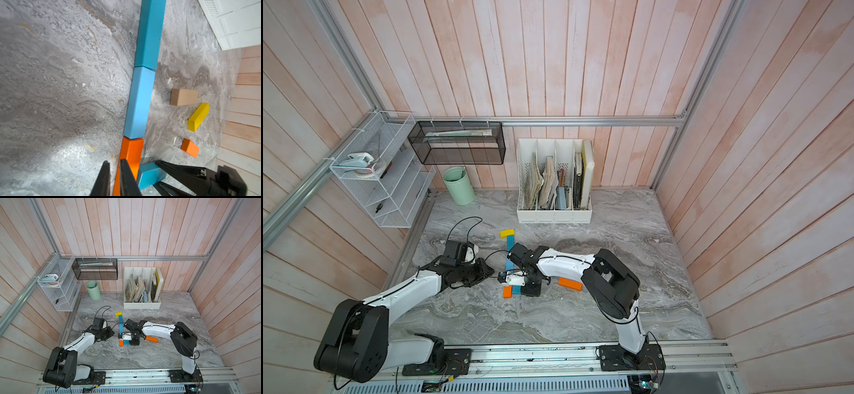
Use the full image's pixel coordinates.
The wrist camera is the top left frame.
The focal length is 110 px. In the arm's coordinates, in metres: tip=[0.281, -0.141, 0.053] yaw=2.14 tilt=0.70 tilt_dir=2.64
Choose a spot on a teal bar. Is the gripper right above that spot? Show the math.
Teal bar: at (149, 34)
Where the gripper would land: (94, 143)
Gap right in the image: about 0.067 m
Gap up in the image: about 0.117 m
Image right, in the arm's axes = (cos(yaw), sin(yaw)) = (cos(2.14), sin(2.14)) = (-0.539, 0.842)
Image up, in the arm's axes = (-sin(yaw), cos(yaw)) = (-0.842, -0.539)
Move = gap right * image right + gap up * image up = 0.067 * (-0.539, 0.842) + 0.117 * (-0.842, -0.539) = (-0.135, -0.007) m
New position = tip + move = (0.281, -0.141) + (-0.135, -0.007) = (0.146, -0.148) m
Length of the move = sqrt((-0.135)^2 + (-0.007)^2) = 0.135 m
Lined up (within 0.02 m)? 0.135 >= 0.02, so no
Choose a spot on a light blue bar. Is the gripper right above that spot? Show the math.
Light blue bar: at (139, 102)
Where the gripper would land: (94, 143)
Gap right in the image: about 0.056 m
Gap up in the image: about 0.040 m
Image right, in the arm's axes = (cos(yaw), sin(yaw)) = (cos(2.14), sin(2.14)) = (-0.539, 0.842)
Image up, in the arm's axes = (-sin(yaw), cos(yaw)) = (-0.842, -0.539)
Move = gap right * image right + gap up * image up = 0.056 * (-0.539, 0.842) + 0.040 * (-0.842, -0.539) = (-0.064, 0.026) m
New position = tip + move = (0.281, -0.141) + (-0.064, 0.026) = (0.217, -0.115) m
Length of the move = sqrt((-0.064)^2 + 0.026^2) = 0.069 m
Lined up (within 0.02 m)? 0.069 >= 0.02, so no
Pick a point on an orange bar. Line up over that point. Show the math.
Orange bar: at (130, 152)
Where the gripper would land: (94, 143)
Gap right in the image: about 0.044 m
Gap up in the image: about -0.020 m
Image right, in the arm's axes = (cos(yaw), sin(yaw)) = (cos(2.14), sin(2.14)) = (-0.539, 0.842)
Image up, in the arm's axes = (-sin(yaw), cos(yaw)) = (-0.842, -0.539)
Move = gap right * image right + gap up * image up = 0.044 * (-0.539, 0.842) + (-0.020) * (-0.842, -0.539) = (-0.007, 0.048) m
New position = tip + move = (0.281, -0.141) + (-0.007, 0.048) = (0.274, -0.093) m
Length of the move = sqrt((-0.007)^2 + 0.048^2) = 0.049 m
Already lined up (within 0.02 m)? 0.049 >= 0.02, so no
